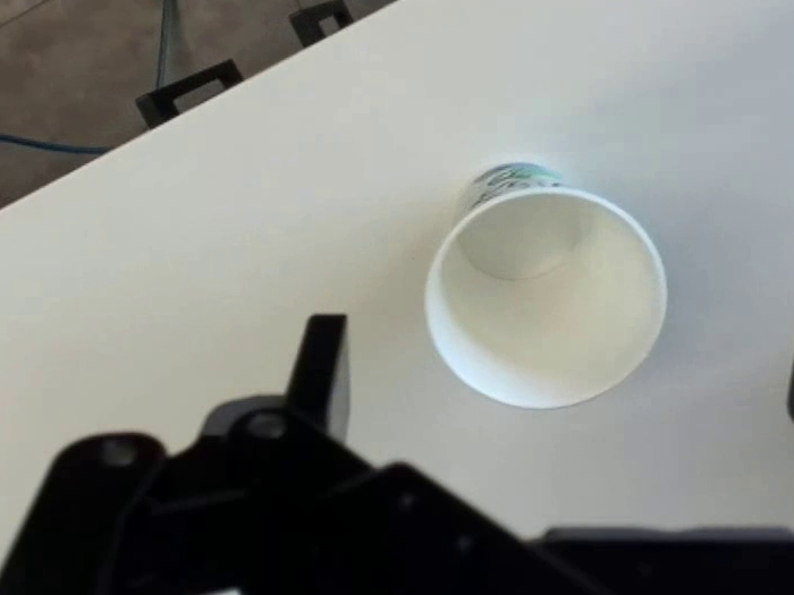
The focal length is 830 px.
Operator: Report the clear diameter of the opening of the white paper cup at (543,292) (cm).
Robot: 8.2
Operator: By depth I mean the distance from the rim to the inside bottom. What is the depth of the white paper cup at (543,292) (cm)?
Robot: 11.0
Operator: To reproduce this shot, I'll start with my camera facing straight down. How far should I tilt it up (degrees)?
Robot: 22
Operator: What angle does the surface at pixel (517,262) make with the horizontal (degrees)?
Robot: 4
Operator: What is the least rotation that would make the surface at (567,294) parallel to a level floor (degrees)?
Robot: 85
